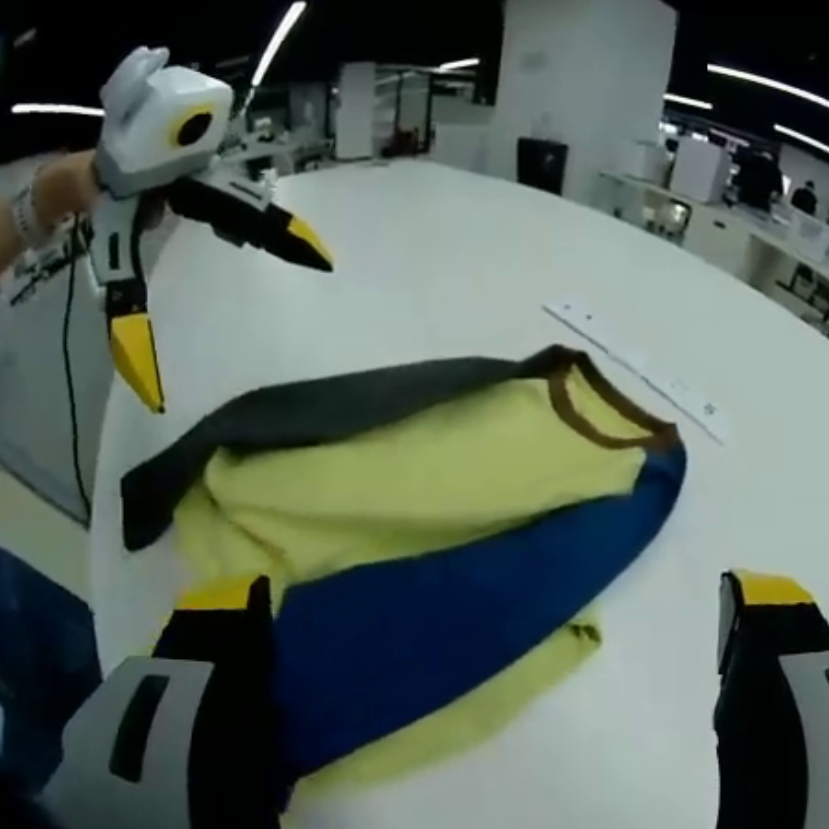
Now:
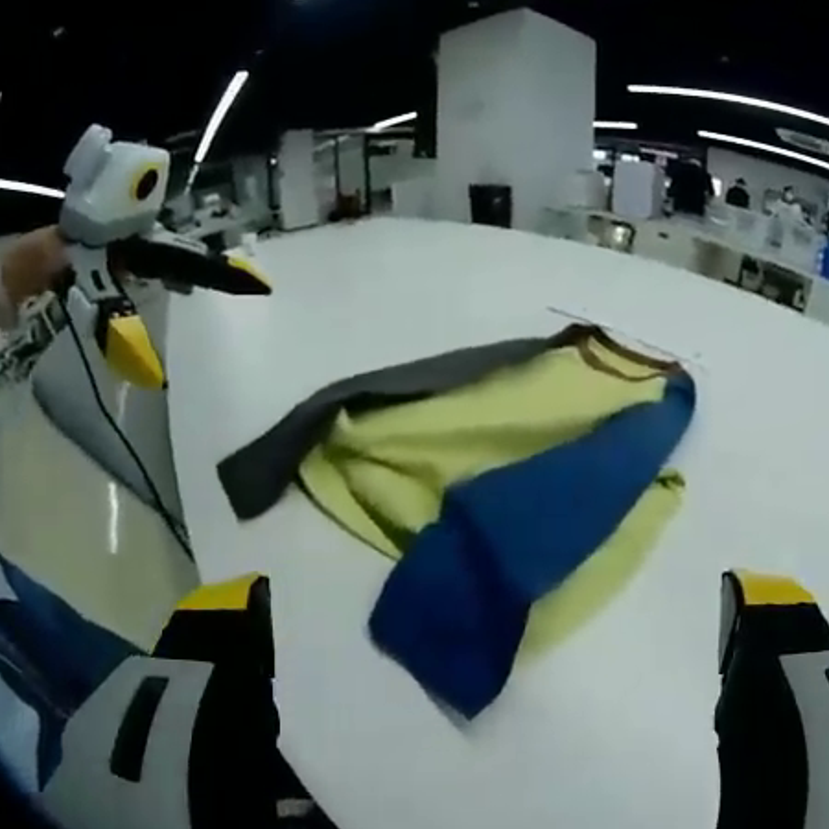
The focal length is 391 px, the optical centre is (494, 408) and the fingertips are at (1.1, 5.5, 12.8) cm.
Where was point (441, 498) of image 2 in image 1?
[283, 594]
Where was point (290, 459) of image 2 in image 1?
[172, 494]
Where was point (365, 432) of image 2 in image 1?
[234, 485]
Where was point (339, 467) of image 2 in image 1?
[213, 519]
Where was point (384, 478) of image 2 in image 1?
[242, 548]
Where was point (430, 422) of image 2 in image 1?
[308, 484]
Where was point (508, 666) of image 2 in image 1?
[284, 803]
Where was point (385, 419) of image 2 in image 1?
[264, 469]
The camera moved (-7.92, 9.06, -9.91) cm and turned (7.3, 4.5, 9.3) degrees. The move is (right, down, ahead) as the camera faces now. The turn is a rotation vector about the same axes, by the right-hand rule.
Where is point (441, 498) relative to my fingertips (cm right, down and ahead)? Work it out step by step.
In image 1: (283, 594)
Lens distortion: too large to triangulate
Estimated depth ~ 26.6 cm
Right of the camera ~ -3.7 cm
Down from the camera ~ 6.3 cm
From the fingertips = (right, down, depth) - fingertips = (-3.7, 6.3, 26.6) - (1.1, 5.5, 12.8) = (-4.8, 0.8, 13.8) cm
If I closed now, would that point be between the fingertips? no
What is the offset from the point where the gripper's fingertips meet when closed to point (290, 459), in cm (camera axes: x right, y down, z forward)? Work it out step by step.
In image 1: (172, 494)
Lens distortion: too large to triangulate
Estimated depth ~ 28.4 cm
Right of the camera ~ -16.5 cm
Down from the camera ~ 4.1 cm
From the fingertips = (right, down, depth) - fingertips = (-16.5, 4.1, 28.4) - (1.1, 5.5, 12.8) = (-17.6, -1.4, 15.6) cm
If I closed now, would that point be between the fingertips? no
